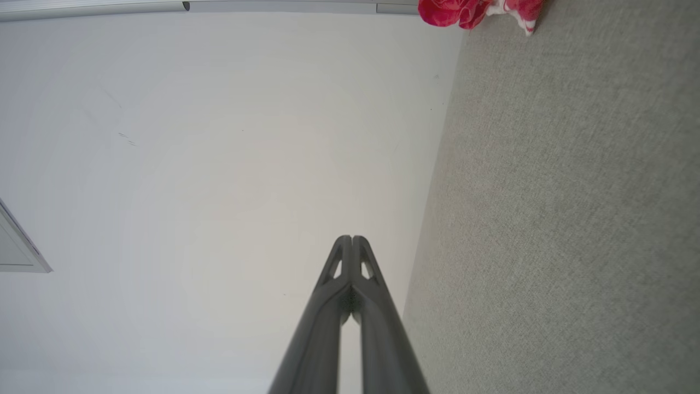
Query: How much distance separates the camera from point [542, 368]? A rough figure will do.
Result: Depth: 16 centimeters.
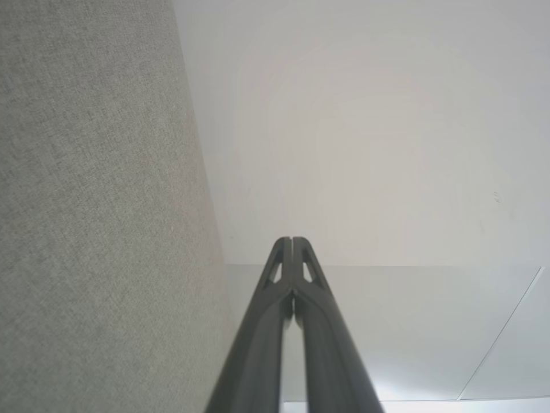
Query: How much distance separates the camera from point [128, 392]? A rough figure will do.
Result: Depth: 21 centimeters.
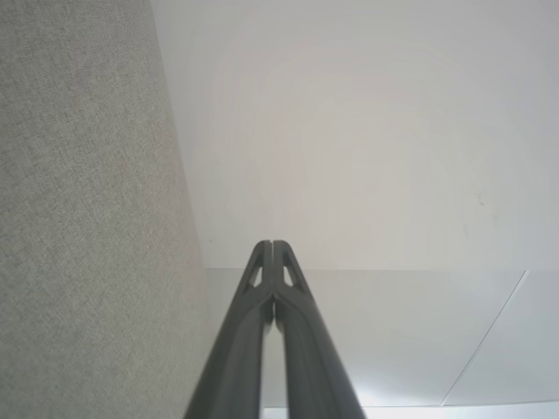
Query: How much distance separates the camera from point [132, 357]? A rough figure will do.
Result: Depth: 24 centimeters.
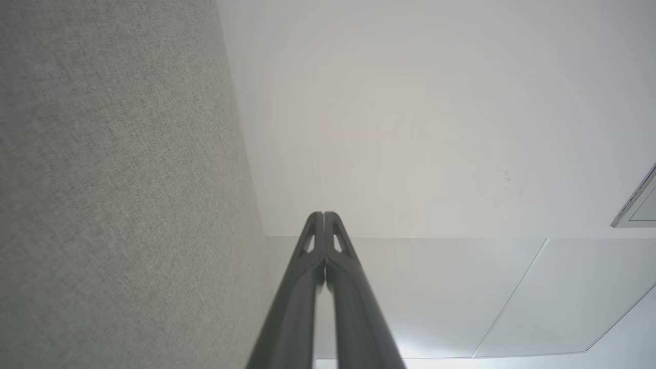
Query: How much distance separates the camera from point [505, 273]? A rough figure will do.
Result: Depth: 59 centimeters.
